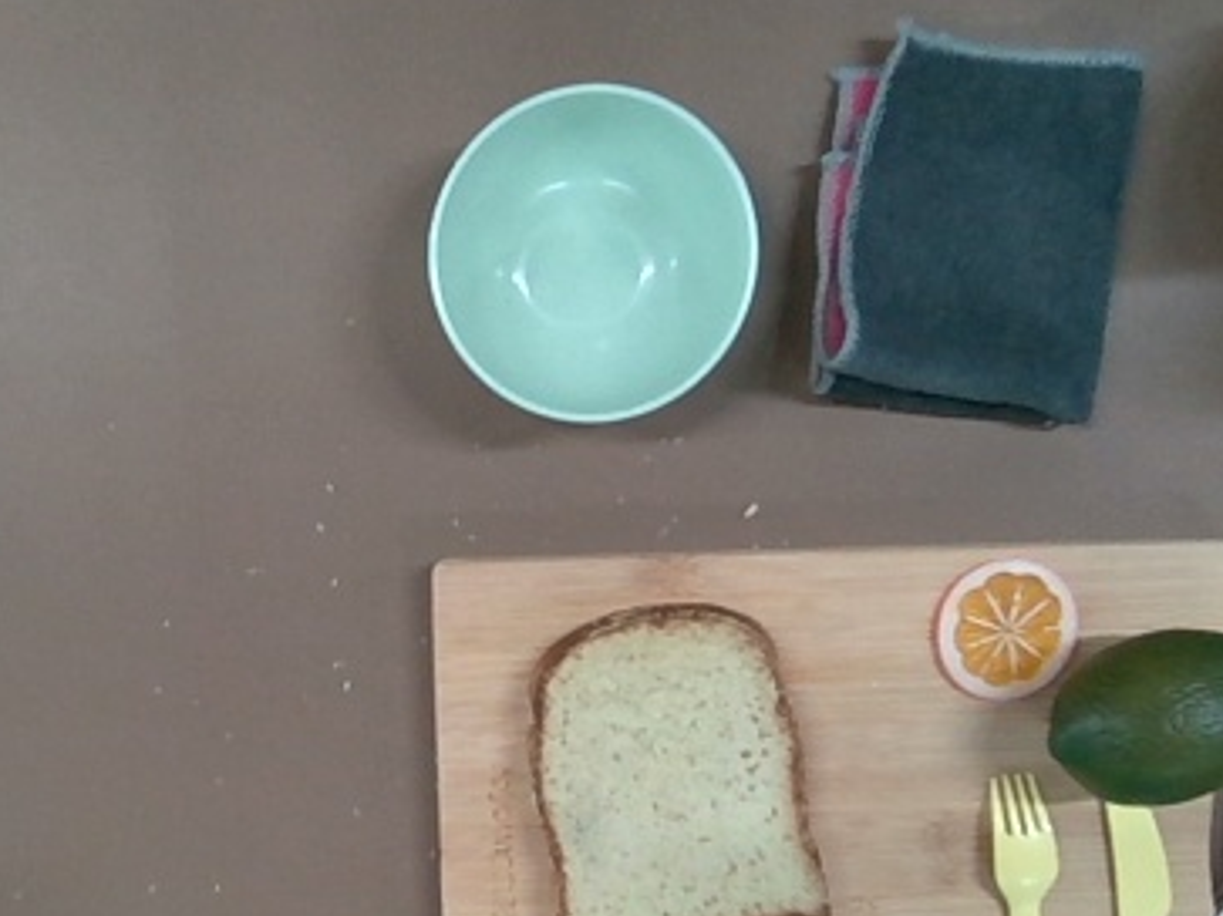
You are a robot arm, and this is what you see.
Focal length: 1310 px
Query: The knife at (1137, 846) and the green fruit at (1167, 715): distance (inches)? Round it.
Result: Around 4 in
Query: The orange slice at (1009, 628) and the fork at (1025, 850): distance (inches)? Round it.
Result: Around 4 in
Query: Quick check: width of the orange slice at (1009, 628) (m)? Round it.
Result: Around 0.06 m
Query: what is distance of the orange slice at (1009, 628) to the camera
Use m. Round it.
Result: Around 0.53 m
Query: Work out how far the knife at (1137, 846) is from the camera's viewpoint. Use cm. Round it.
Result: Around 54 cm
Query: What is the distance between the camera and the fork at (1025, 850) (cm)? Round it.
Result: Around 54 cm
